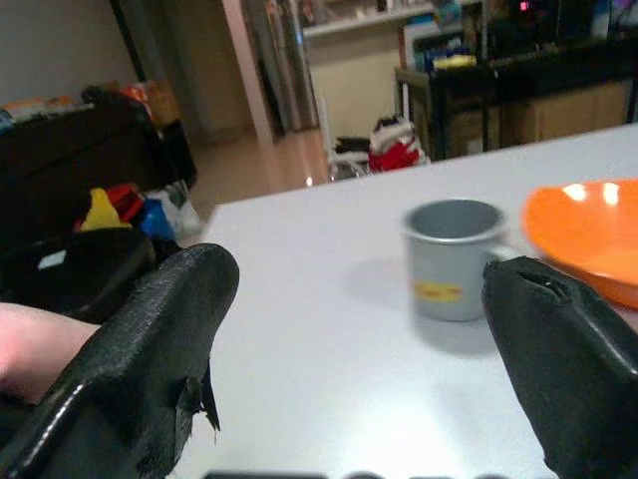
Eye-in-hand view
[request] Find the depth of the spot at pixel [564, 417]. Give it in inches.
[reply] approx. 2.7 inches
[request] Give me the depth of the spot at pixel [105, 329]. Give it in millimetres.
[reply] approx. 64 millimetres
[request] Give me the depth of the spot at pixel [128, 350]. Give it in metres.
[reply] approx. 0.060 metres
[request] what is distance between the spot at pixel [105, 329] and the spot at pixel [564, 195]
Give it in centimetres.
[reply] approx. 43.8 centimetres
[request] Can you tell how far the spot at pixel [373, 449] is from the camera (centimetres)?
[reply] approx. 25.0 centimetres
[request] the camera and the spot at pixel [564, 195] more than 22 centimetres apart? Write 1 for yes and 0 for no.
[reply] 1
